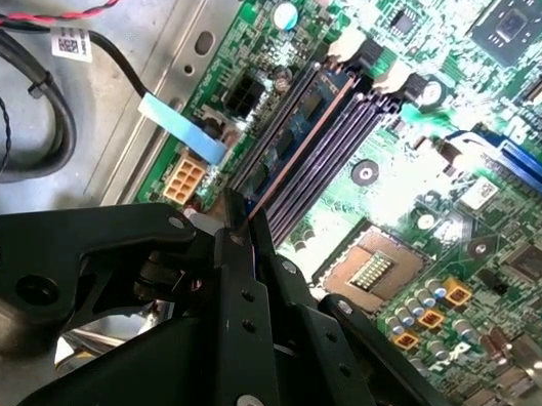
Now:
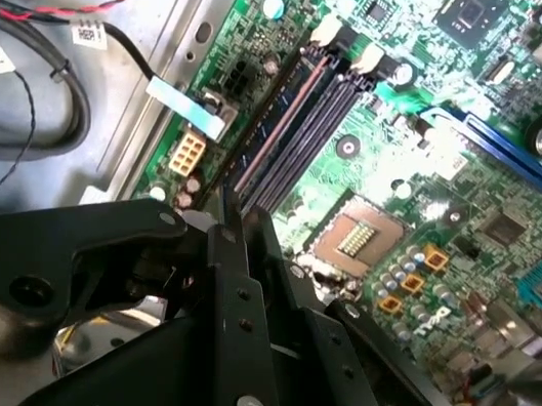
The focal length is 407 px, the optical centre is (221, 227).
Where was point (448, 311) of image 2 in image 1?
[467, 346]
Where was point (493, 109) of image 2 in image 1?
[529, 132]
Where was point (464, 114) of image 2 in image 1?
[498, 138]
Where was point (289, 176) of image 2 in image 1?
[299, 204]
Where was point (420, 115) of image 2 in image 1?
[450, 140]
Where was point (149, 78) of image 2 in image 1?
[141, 95]
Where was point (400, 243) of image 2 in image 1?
[418, 276]
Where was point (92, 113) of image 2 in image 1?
[78, 131]
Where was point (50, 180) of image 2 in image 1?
[32, 204]
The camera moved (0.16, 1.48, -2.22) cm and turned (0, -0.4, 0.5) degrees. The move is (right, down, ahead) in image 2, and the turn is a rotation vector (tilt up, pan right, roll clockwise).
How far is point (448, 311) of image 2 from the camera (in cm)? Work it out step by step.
In image 1: (467, 346)
Lens distortion: small
Without the rotation = (467, 346) rotated by (0, 0.4, -0.5) degrees = (472, 344)
Shift in y = 344 - 311 = 33 px
Pixels from centre = 344 - 227 = 117 px
Depth = (focal length × move down - pixels from centre × move ahead) / shift = (407 × 1.48 - 117 × (-2.22)) / 33 = (602.36 - (-259.74)) / 33 = 862.1 / 33 = 26.1 cm
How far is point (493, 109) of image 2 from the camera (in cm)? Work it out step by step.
In image 1: (529, 132)
Lens distortion: small
Without the rotation = (529, 132) rotated by (0, 0.4, -0.5) degrees = (533, 129)
Shift in x = 533 - 493 = 40 px
Pixels from centre = 533 - 221 = 312 px
Depth = (focal length × move right - pixels from centre × move ahead) / shift = (407 × 0.16 - 312 × (-2.22)) / 40 = (65.12 - (-692.64)) / 40 = 757.76 / 40 = 18.9 cm
